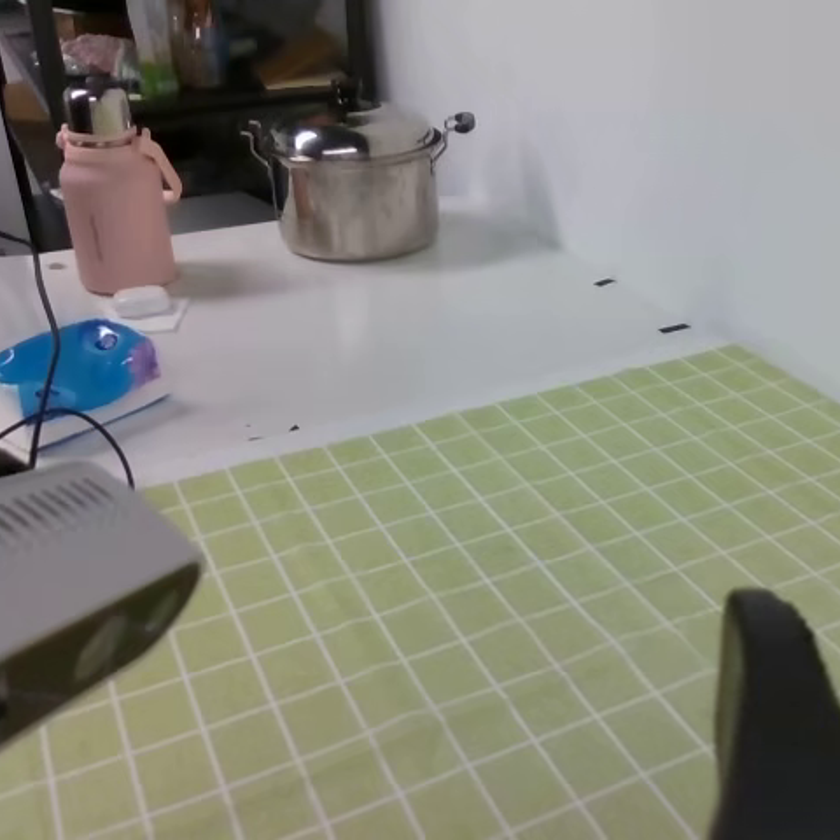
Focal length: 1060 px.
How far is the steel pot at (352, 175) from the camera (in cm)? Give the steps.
Real span ≈ 17.3 cm
Edges: (358, 112), (368, 259)
Span in the image = √((368 - 358)² + (259 - 112)²) = 147 px
Depth = focal length · real span / span in the image = 1060 · 17.3 / 147 = 124.7 cm
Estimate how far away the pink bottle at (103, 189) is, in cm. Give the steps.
Real span ≈ 12.4 cm
Edges: (63, 196), (177, 177)
Span in the image = √((177 - 63)² + (196 - 177)²) = 116 px
Depth = focal length · real span / span in the image = 1060 · 12.4 / 116 = 113.3 cm
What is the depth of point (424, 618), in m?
0.671
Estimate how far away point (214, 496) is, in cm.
80.2
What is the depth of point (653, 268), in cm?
113.8
